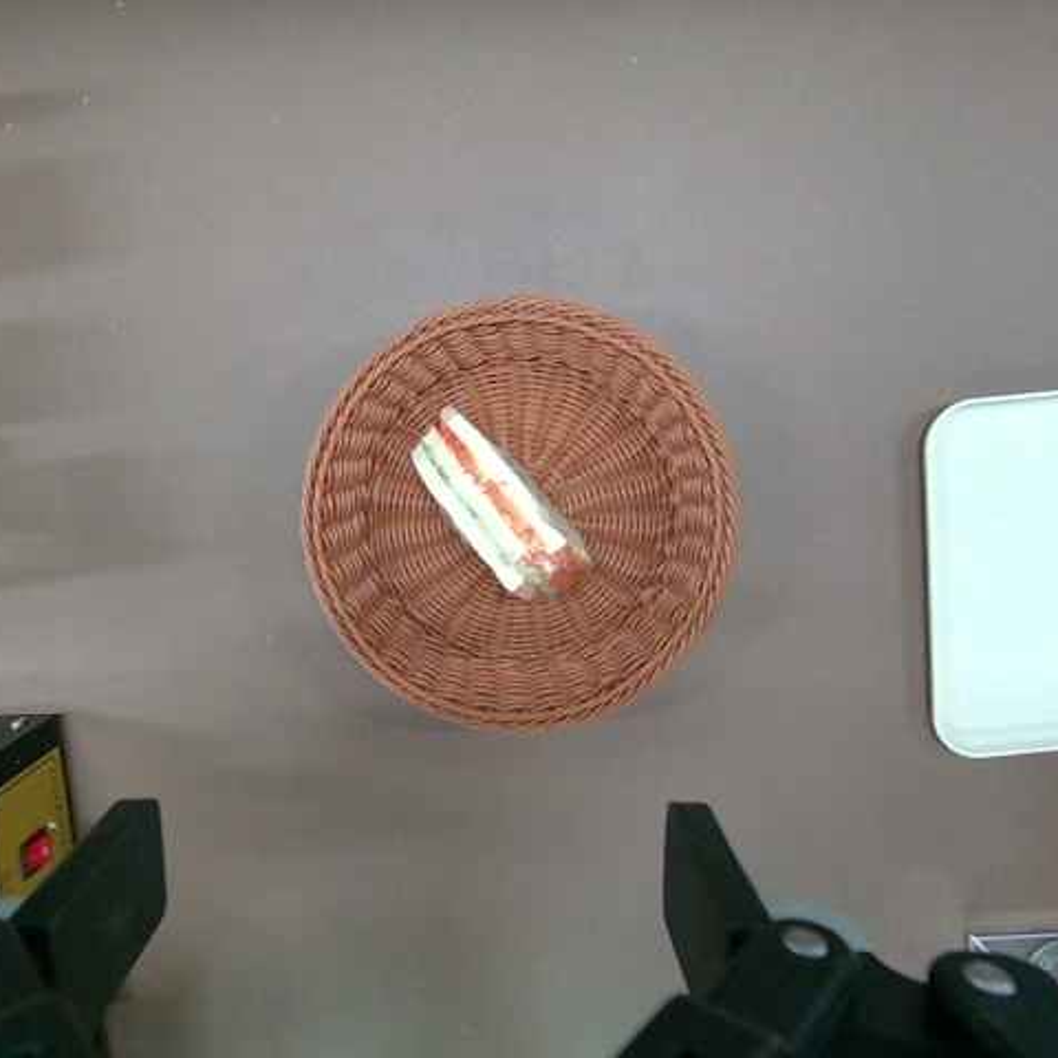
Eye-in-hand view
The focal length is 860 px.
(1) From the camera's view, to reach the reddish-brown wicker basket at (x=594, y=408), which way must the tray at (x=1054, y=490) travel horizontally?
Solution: Left
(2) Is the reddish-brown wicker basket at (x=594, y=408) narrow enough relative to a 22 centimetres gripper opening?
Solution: No
